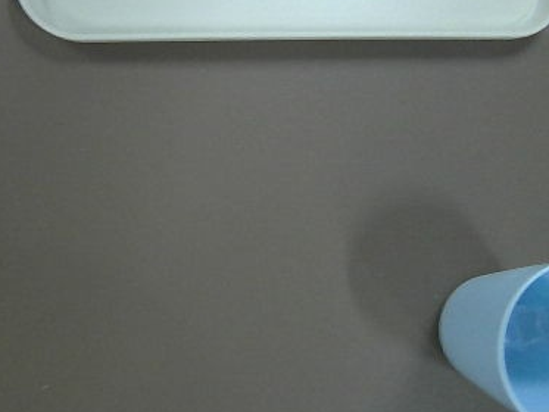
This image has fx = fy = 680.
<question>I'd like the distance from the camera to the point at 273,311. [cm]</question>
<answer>33.0cm</answer>
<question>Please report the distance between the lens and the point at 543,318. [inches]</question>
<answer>13.3in</answer>
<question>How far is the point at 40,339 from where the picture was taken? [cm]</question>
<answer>30.7cm</answer>
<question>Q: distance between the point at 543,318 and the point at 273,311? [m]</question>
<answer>0.128m</answer>
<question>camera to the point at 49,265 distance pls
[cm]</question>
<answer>31.0cm</answer>
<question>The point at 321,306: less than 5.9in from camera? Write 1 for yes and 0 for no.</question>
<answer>0</answer>
